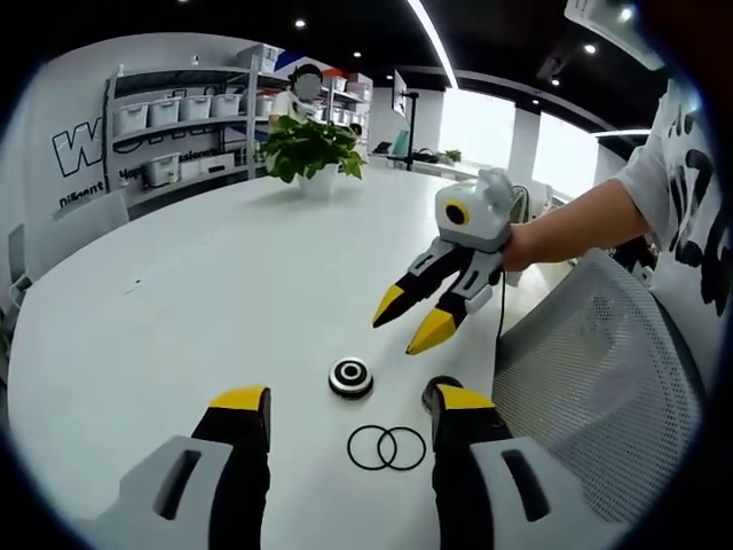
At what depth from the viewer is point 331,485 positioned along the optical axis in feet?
0.469

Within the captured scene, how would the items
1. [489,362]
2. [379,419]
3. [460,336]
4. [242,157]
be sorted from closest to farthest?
[379,419] → [489,362] → [460,336] → [242,157]

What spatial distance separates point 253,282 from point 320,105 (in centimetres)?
351.7

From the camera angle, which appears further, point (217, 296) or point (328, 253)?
point (328, 253)

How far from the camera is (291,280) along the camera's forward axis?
38.2 centimetres

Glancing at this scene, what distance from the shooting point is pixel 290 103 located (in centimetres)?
121.1

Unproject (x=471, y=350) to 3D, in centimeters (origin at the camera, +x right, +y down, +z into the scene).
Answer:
(13.9, 9.1, 28.0)

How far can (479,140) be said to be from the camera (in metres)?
4.060

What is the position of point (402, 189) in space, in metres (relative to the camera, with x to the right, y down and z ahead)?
(0.181, -0.406, 1.043)

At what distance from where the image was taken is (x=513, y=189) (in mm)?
200

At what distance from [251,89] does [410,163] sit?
1738 millimetres

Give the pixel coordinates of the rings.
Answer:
[388, 448]

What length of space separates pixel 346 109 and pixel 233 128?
7.625ft

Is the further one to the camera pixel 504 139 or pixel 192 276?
pixel 504 139

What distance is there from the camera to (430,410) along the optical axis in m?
0.207

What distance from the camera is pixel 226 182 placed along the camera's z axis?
2310 mm

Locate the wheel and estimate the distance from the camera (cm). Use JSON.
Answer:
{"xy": [352, 376], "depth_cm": 22.0}

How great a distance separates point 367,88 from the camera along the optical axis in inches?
130.61

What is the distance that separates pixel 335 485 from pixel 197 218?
2.597 feet
